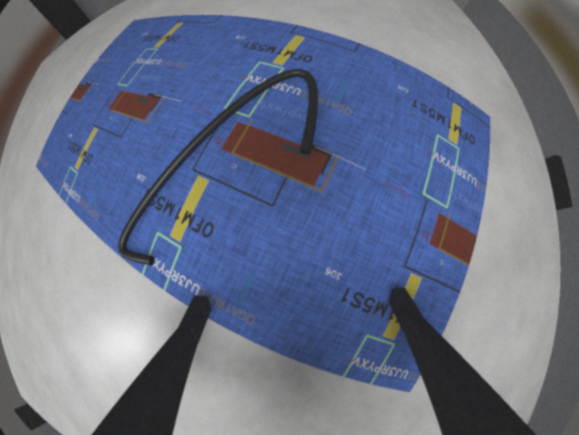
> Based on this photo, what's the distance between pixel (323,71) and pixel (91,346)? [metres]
Straight line: 0.306 meters.
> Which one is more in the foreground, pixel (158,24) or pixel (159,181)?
Pixel (159,181) is the nearer one.
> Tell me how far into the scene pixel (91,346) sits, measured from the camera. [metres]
The depth is 0.125 meters.
